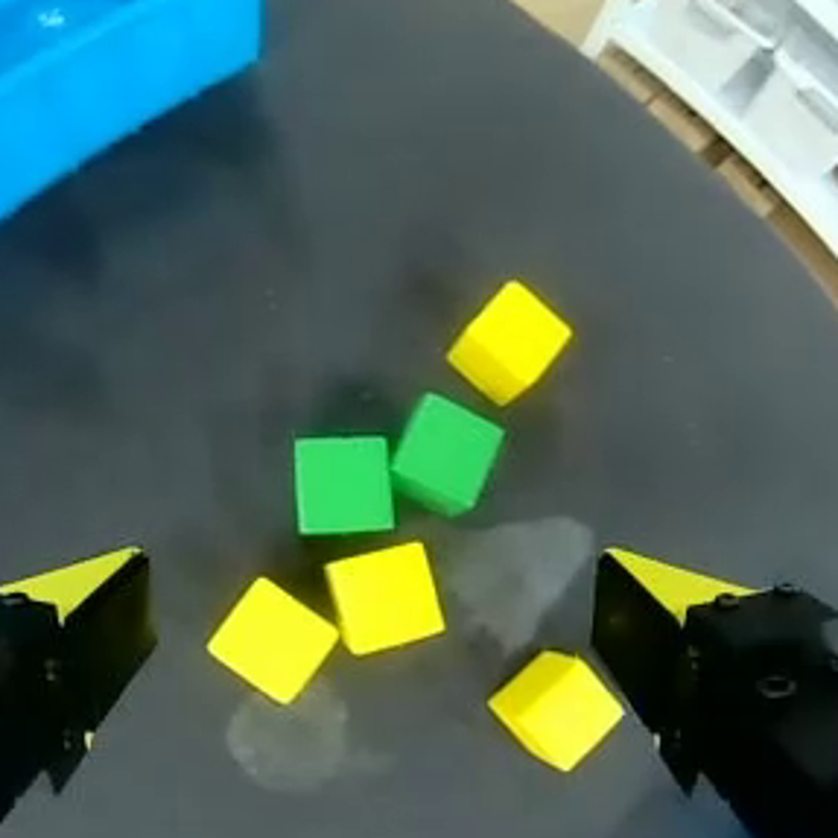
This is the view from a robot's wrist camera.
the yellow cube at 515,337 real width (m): 0.04
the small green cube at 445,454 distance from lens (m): 0.20
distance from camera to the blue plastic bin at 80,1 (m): 0.28
